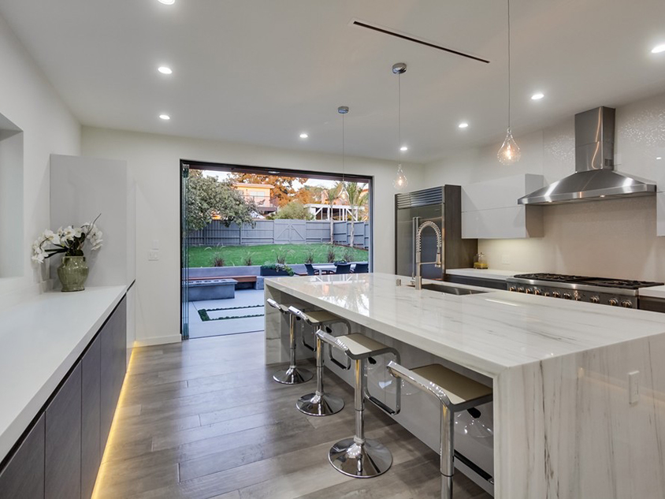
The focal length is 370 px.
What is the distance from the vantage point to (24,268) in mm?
2561

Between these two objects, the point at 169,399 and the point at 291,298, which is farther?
the point at 291,298

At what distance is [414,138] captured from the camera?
189 inches

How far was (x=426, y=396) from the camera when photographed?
2.29 meters

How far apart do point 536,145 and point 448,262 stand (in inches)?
71.1

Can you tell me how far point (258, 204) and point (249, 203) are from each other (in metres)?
0.13

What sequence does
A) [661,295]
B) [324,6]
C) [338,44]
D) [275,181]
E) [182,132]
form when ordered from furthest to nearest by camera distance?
[275,181] > [182,132] > [661,295] > [338,44] > [324,6]

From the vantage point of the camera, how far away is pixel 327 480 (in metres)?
1.99

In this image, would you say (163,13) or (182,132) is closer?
(163,13)

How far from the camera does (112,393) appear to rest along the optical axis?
7.71ft

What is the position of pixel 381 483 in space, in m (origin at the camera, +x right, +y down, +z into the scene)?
(0.26, 1.25, 1.98)

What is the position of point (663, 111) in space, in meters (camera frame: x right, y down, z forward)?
(3.00, -1.25, 3.38)

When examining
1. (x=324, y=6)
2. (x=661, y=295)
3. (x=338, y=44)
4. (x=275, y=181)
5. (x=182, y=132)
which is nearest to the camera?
(x=324, y=6)

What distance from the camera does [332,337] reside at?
7.22 ft

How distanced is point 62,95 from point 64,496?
11.0ft

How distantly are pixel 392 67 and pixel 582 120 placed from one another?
229cm

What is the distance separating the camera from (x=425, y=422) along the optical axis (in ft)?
7.58

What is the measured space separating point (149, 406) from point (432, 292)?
2.30 metres

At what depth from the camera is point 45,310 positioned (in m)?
2.18

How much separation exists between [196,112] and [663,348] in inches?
155

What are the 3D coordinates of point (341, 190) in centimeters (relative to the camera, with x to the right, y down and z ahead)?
(14, -95, 594)

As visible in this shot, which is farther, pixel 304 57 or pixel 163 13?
pixel 304 57

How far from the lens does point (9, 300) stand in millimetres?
2335
